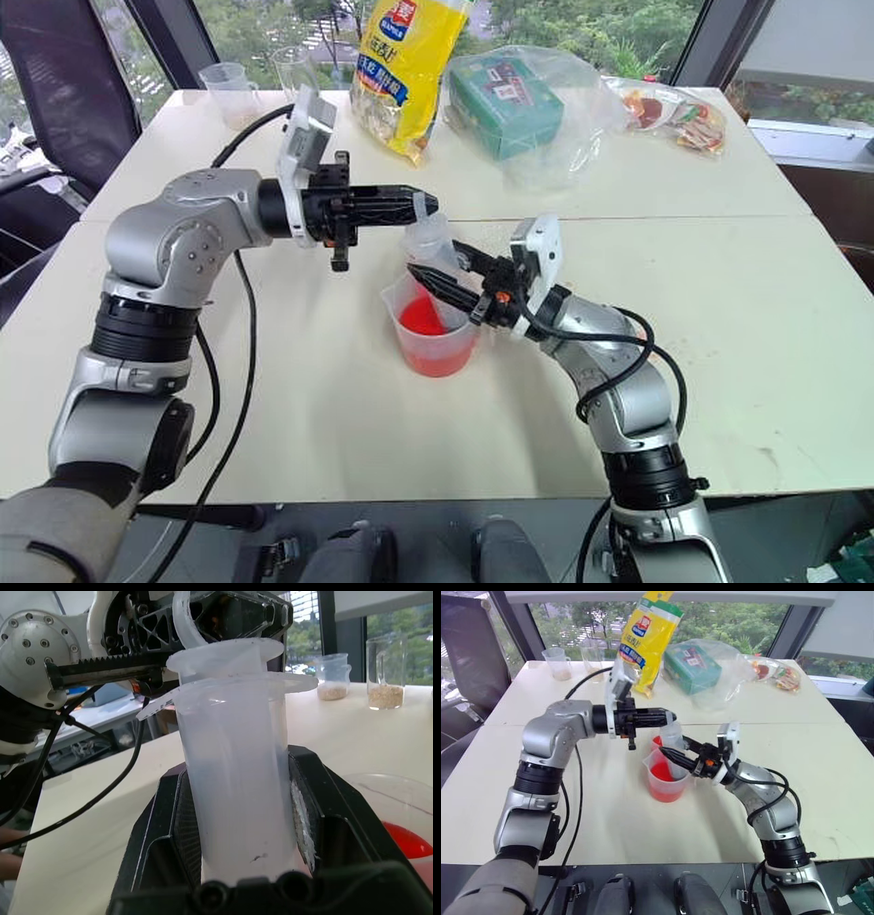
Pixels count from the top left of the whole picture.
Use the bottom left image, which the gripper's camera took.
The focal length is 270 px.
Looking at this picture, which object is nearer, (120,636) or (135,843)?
(135,843)

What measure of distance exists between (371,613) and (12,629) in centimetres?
84.9

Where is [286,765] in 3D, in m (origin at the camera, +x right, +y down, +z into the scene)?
(0.021, 0.004, 0.080)

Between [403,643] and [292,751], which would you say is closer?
[292,751]

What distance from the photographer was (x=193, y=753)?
79mm

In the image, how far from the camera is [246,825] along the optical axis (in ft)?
0.26

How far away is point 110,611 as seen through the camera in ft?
0.53

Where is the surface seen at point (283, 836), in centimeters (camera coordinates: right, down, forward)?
(2.1, 2.5, 8.0)

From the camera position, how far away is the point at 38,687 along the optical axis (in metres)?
0.19

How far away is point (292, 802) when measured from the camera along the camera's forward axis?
0.267 feet

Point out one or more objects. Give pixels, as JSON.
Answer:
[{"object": "clear barrel", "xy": [237, 786]}]

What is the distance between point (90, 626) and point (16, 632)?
0.161ft

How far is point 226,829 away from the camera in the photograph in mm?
79

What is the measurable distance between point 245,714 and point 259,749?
11mm

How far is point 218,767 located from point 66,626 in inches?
6.33

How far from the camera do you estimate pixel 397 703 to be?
48.8cm

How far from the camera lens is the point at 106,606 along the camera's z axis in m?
0.16

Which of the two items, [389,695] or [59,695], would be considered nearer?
[59,695]
